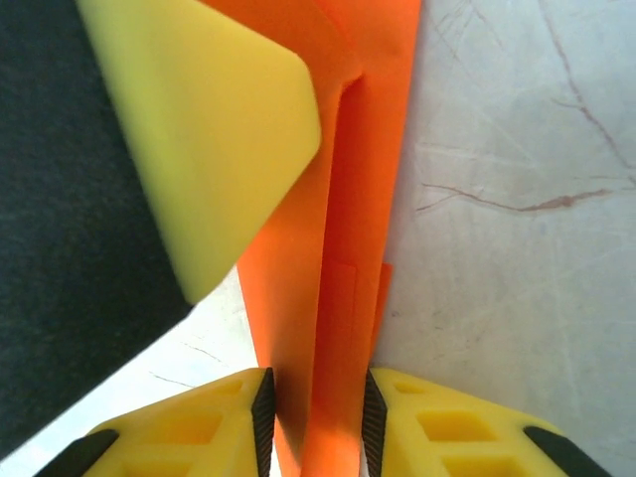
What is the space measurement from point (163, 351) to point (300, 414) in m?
0.06

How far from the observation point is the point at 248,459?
0.07 meters

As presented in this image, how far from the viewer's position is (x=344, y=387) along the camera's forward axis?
9.0 cm

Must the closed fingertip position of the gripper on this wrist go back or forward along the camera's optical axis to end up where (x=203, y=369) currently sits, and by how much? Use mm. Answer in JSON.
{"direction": "forward", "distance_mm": 32}

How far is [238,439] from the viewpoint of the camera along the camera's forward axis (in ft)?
0.20

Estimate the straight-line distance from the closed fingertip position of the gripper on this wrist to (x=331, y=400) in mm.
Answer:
4

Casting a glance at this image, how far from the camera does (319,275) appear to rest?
8.3 cm

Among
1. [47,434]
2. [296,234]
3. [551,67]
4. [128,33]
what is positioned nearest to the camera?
[128,33]

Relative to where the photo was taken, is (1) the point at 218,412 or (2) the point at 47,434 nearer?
(1) the point at 218,412

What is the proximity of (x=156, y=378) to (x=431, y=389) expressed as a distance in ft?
0.34

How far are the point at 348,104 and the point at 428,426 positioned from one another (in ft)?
0.21

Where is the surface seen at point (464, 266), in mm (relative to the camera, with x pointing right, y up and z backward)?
(30, -5, -76)

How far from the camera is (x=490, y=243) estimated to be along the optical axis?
0.07 m

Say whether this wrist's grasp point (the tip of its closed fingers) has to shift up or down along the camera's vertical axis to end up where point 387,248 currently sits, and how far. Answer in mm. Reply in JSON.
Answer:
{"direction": "up", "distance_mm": 33}

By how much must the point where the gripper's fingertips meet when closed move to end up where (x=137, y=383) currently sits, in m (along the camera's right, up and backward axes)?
(-0.068, -0.019, -0.054)

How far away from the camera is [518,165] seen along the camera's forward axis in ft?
0.22

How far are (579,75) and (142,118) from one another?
6.5 centimetres

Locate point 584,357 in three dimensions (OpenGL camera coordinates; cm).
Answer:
(4.8, -2.1, -6.9)

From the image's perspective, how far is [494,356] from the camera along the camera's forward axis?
0.252ft

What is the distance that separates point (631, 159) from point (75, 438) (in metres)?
0.23

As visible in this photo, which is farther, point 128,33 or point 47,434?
point 47,434

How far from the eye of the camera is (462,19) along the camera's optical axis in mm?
68

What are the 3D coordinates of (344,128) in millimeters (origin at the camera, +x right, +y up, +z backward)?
(6, 23, -80)

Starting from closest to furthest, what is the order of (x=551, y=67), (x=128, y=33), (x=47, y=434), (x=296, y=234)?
(x=128, y=33)
(x=551, y=67)
(x=296, y=234)
(x=47, y=434)

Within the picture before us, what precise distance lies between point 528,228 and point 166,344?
0.375 ft

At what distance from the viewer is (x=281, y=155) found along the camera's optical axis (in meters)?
0.06

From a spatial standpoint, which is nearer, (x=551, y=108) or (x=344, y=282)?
(x=551, y=108)
